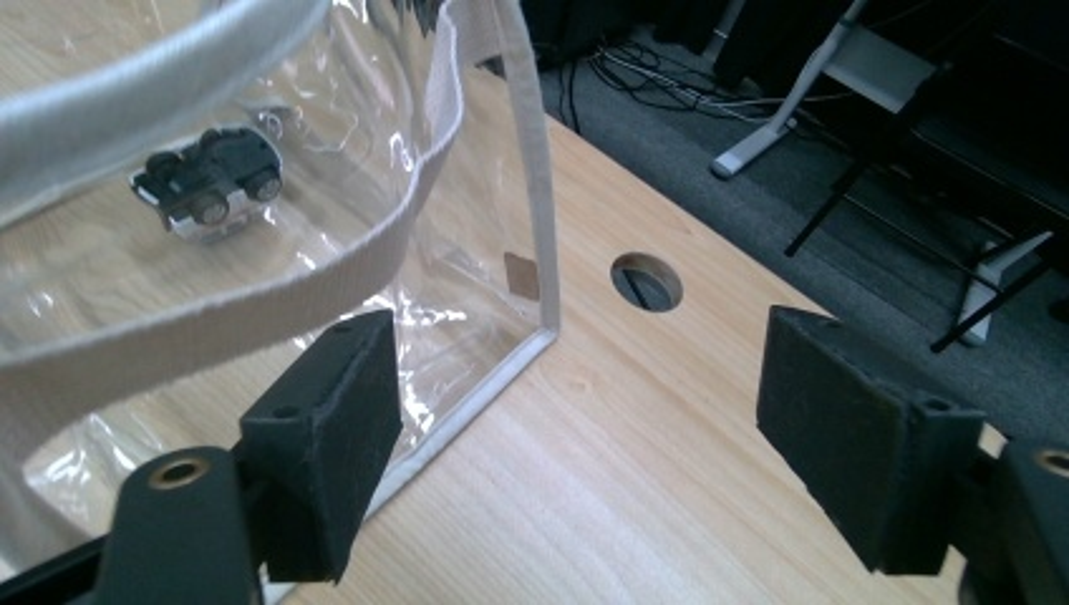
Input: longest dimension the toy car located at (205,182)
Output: Around 6.4 cm
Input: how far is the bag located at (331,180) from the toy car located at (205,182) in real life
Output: Around 8.5 cm
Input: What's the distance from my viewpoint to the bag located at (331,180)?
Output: Around 33.9 cm
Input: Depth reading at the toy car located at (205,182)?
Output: Around 26.3 cm
